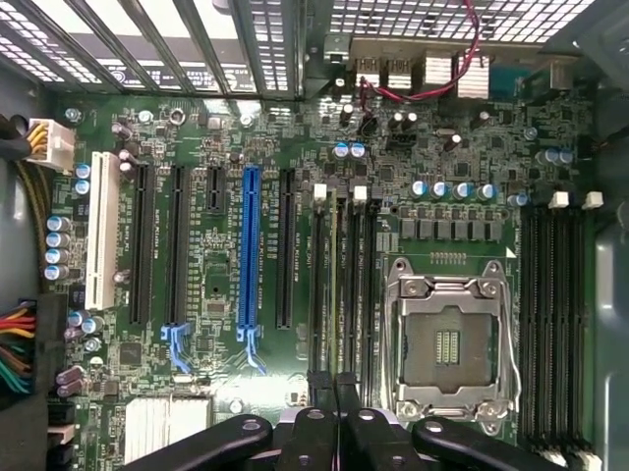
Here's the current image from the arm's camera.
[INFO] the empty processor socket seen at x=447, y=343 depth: 22 cm
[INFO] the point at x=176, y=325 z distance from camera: 22 cm
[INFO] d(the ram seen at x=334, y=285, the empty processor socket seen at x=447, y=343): 7 cm
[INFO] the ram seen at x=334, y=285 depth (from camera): 22 cm
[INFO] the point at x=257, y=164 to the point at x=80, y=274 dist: 12 cm
